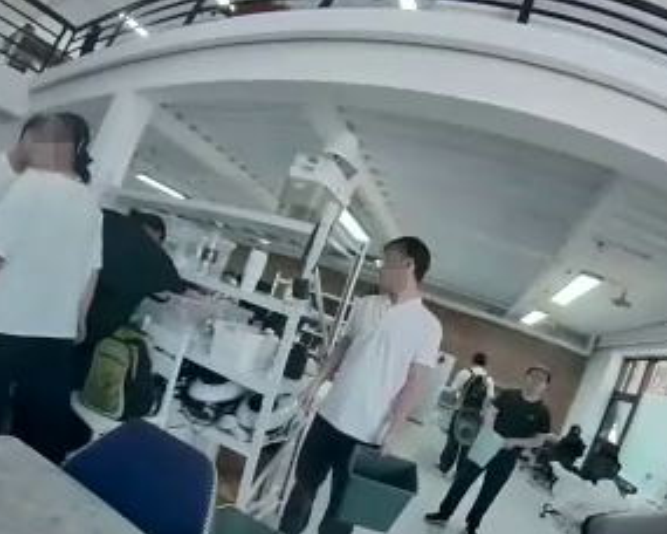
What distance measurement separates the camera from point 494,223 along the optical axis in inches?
122.38

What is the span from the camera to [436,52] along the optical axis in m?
1.67

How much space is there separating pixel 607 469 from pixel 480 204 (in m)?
3.31

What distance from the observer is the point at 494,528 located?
237.2 centimetres

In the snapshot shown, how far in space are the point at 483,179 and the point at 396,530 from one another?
2.71m

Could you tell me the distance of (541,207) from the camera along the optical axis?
2.53m

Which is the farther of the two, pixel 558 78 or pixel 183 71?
pixel 183 71

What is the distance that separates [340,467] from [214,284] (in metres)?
1.15

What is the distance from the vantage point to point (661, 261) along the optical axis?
2205 millimetres

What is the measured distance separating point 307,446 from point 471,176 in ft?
7.37

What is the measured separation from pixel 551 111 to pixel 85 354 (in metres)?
2.35

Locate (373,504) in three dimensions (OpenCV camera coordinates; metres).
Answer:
(0.133, 0.852, 1.072)

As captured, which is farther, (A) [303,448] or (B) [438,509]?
(B) [438,509]

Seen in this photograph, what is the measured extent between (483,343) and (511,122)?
3.55 meters

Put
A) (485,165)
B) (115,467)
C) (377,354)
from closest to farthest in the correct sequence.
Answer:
(115,467)
(377,354)
(485,165)

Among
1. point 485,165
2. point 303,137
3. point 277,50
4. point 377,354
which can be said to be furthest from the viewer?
point 303,137

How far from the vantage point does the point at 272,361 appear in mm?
1960

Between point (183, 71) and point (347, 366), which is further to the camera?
point (183, 71)

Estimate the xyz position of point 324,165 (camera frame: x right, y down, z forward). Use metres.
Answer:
(-0.051, -0.523, 1.862)

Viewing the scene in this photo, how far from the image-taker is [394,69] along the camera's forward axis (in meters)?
1.73

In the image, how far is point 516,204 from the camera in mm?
2677

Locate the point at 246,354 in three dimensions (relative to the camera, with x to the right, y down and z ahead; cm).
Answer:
(-45.5, 43.9, 177.3)

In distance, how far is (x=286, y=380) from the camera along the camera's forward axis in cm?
187.8
